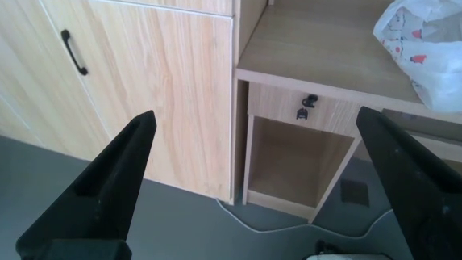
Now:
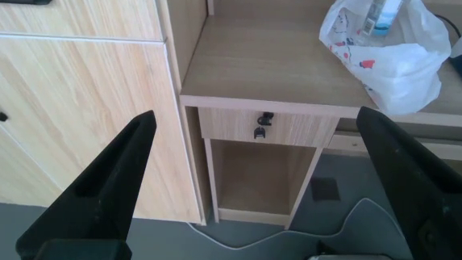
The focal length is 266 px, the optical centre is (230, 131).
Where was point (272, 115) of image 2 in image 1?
[317, 98]
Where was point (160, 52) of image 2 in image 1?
[227, 26]
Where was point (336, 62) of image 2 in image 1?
[386, 57]
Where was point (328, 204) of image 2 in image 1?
[356, 207]
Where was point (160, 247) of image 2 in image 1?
[188, 216]
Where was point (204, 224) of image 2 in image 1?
[232, 203]
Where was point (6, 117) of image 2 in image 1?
[86, 72]
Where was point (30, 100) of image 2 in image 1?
[108, 59]
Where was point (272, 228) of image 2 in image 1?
[296, 220]
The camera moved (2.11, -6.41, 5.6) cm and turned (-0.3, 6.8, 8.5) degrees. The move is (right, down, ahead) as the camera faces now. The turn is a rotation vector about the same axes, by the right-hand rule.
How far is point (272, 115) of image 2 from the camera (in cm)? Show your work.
In image 1: (317, 98)
Lens distortion: small
Without the rotation = (317, 98) rotated by (0.3, -6.8, -8.5) degrees = (278, 88)
Disparity in y = 88 − 115 = -27 px
Pixels from centre = 88 − 131 = -43 px
Depth = (focal length × move down − pixels from centre × move ahead) / disparity = (266 × (-6.41) − (-43) × 5.6) / (-27) = (-1705.06 − (-240.8)) / (-27) = -1464.26 / (-27) = 54.2 cm
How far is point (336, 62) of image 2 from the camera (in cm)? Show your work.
In image 1: (386, 57)
Lens distortion: small
Without the rotation = (386, 57) rotated by (0.3, -6.8, -8.5) degrees = (335, 41)
Disparity in y = 41 − 62 = -21 px
Pixels from centre = 41 − 131 = -90 px
Depth = (focal length × move down − pixels from centre × move ahead) / disparity = (266 × (-6.41) − (-90) × 5.6) / (-21) = (-1705.06 − (-504)) / (-21) = -1201.06 / (-21) = 57.2 cm
